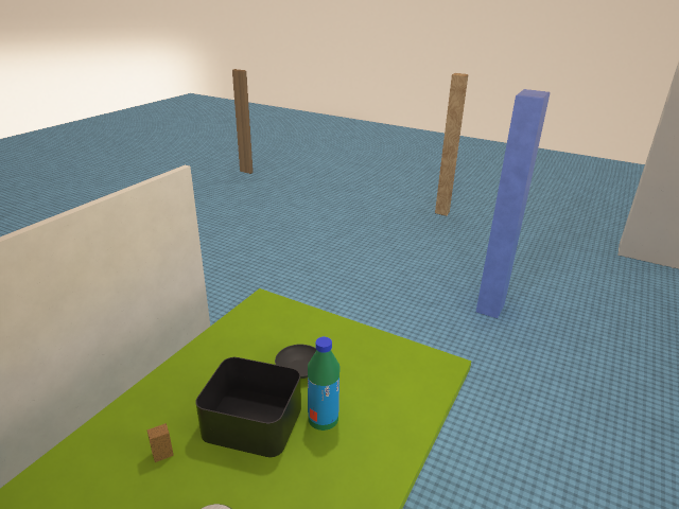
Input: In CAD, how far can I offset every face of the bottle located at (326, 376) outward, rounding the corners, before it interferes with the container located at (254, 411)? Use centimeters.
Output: 1.9
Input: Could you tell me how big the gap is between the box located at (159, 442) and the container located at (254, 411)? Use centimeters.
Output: 5.7
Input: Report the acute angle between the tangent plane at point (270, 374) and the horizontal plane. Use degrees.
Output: 90
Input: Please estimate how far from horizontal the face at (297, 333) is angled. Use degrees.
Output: 0
